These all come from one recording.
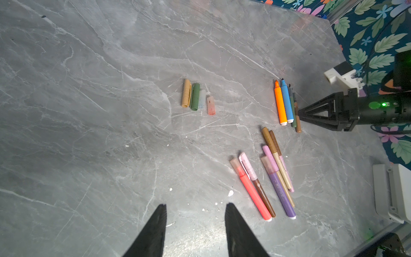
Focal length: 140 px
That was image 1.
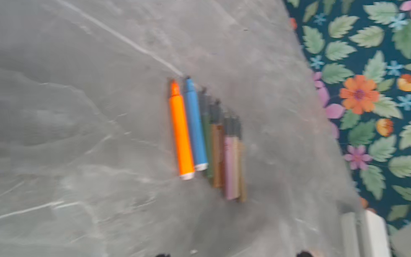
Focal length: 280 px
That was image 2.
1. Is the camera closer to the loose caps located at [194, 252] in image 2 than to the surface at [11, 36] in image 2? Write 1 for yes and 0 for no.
0
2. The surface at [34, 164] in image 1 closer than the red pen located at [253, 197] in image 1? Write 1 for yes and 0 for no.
1
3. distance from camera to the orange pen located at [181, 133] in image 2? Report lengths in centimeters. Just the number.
35.0
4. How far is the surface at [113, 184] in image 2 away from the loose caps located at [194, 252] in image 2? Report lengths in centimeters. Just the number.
11.5
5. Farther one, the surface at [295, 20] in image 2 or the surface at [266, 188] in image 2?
surface at [295, 20] in image 2
